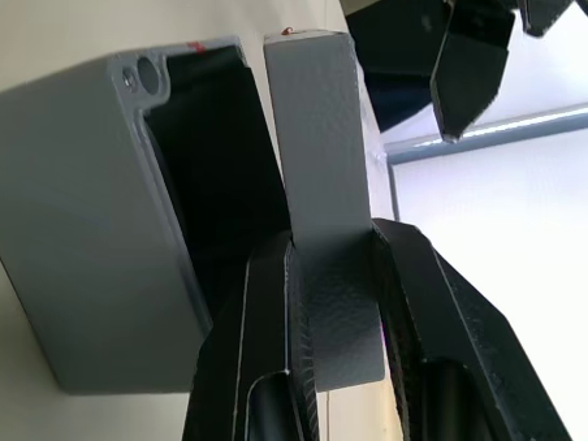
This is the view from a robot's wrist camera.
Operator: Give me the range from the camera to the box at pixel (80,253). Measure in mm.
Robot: I'd say 104 millimetres.
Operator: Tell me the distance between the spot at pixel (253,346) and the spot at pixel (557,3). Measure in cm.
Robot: Looks like 13.8 centimetres.
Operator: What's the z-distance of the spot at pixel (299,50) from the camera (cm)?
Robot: About 9.0 centimetres from the camera.
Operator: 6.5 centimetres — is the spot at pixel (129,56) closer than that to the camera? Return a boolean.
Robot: false
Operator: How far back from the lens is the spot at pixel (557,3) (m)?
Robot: It's 0.146 metres away.
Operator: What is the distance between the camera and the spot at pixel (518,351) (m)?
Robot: It's about 0.065 metres away.
